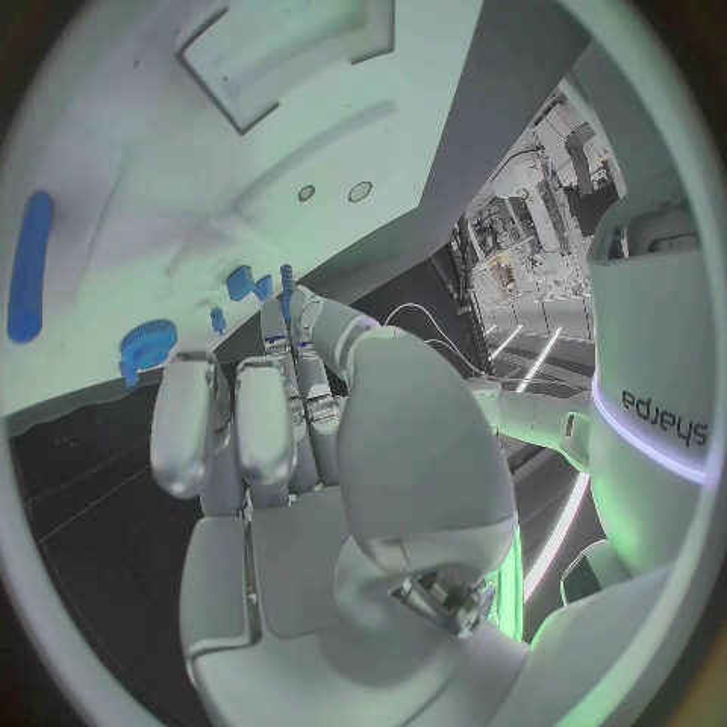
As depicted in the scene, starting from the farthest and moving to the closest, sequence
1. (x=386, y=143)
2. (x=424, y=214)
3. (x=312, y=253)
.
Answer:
(x=424, y=214) → (x=312, y=253) → (x=386, y=143)

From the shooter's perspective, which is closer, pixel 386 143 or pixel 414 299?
pixel 386 143

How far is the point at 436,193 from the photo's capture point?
0.758 ft

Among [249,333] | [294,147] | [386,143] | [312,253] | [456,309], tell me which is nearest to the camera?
[294,147]

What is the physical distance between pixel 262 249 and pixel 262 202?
49 mm

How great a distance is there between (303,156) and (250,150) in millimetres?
32

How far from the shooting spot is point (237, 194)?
0.094 m

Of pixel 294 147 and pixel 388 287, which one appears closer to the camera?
pixel 294 147

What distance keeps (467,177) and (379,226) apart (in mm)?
143

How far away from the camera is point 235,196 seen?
95 millimetres

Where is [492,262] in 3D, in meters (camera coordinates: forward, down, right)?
(2.508, -1.196, 2.041)

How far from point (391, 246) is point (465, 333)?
484 millimetres

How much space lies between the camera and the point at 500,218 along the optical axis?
2.450 metres

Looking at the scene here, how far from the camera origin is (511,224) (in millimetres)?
2331

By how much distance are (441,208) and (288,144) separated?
29.4 cm

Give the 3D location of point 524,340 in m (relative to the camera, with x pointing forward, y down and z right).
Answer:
(3.267, -0.367, 3.385)

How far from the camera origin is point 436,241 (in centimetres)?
49.4

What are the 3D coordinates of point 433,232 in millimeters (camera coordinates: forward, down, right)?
(399, -232, 172)

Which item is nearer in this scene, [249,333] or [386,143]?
[386,143]

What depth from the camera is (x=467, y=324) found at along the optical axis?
68.4 centimetres

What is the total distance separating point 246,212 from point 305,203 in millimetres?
46

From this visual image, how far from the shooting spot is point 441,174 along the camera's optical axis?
19.0 cm

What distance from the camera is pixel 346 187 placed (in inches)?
5.54
